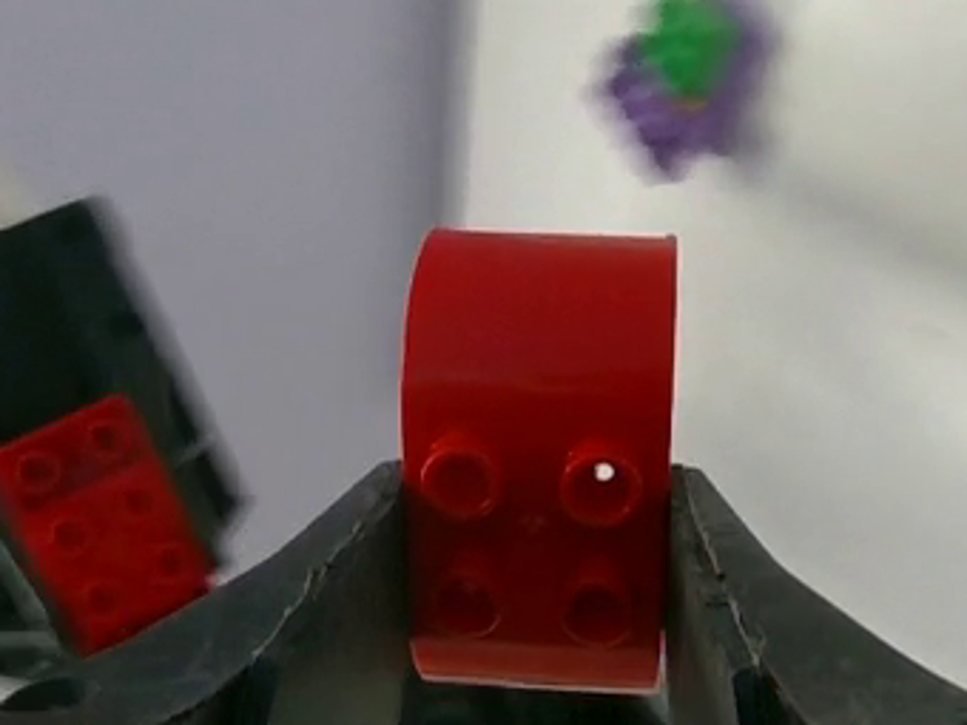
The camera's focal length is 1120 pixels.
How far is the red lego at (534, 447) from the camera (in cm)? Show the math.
Actual span ≈ 5.7 cm
Edges: (527, 685), (542, 236)
Span in pixels = √((542 − 527)² + (685 − 236)²) = 449 px
Depth = focal length × actual span ÷ span in pixels = 1120 × 5.7 ÷ 449 = 14.2 cm
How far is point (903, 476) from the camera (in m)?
0.40
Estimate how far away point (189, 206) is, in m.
0.73
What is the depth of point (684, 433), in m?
0.54
